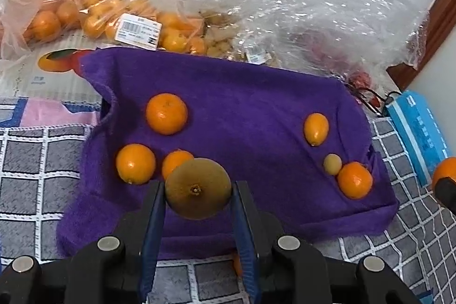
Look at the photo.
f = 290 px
(1) the yellow-brown kiwi-like fruit at <197, 189> or the small yellow fruit at <316, 124> nearer to camera
Solution: yellow-brown kiwi-like fruit
(2) What would you say the width of the yellow-brown kiwi-like fruit at <197, 189> is? Use mm.
Solution: 27
(3) How far is the small yellow fruit at <316, 124> from the purple terry towel at <247, 111>? Use mm.
Solution: 87
